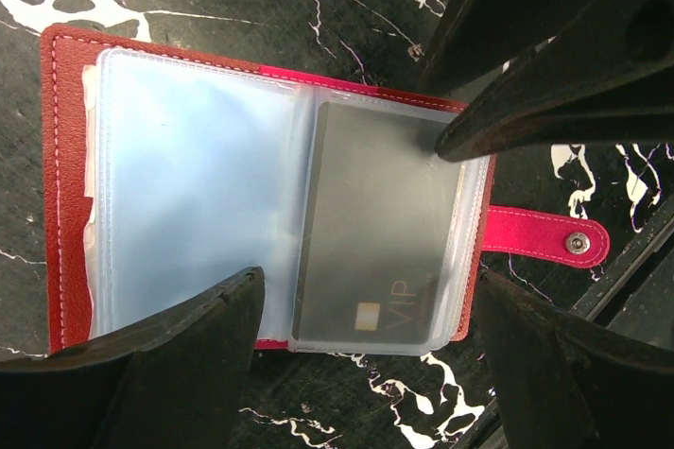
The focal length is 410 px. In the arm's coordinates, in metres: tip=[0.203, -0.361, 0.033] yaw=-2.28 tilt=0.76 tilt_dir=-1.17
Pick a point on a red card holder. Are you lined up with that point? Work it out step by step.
Red card holder: at (65, 188)
Where the gripper would land if lowered vertically: (366, 277)
Error right in the image ≈ -0.090 m
Error up in the image ≈ 0.035 m
Image right, in the arm's axes = (cos(yaw), sin(yaw)) = (cos(-2.28), sin(-2.28)) = (-0.651, -0.759)
Image up, in the arm's axes = (-sin(yaw), cos(yaw)) = (0.759, -0.651)
Move = error right × image right + error up × image up = -0.090 × (-0.651, -0.759) + 0.035 × (0.759, -0.651) = (0.085, 0.046) m
Goal = tip + move = (0.203, -0.361) + (0.085, 0.046) = (0.288, -0.315) m
Distance to move = √(0.085² + 0.046²) = 0.097 m
Lined up (within 0.02 m)? 0.097 ≥ 0.02, so no
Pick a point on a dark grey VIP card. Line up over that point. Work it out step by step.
Dark grey VIP card: at (376, 234)
Where the gripper would land if lowered vertically: (366, 277)
Error right in the image ≈ 0.004 m
Error up in the image ≈ 0.015 m
Image right, in the arm's axes = (cos(yaw), sin(yaw)) = (cos(-2.28), sin(-2.28)) = (-0.651, -0.759)
Image up, in the arm's axes = (-sin(yaw), cos(yaw)) = (0.759, -0.651)
Move = error right × image right + error up × image up = 0.004 × (-0.651, -0.759) + 0.015 × (0.759, -0.651) = (0.009, -0.013) m
Goal = tip + move = (0.203, -0.361) + (0.009, -0.013) = (0.212, -0.374) m
Distance to move = √(0.009² + (-0.013)²) = 0.016 m
Lined up already (within 0.02 m)? 0.016 < 0.02, so yes
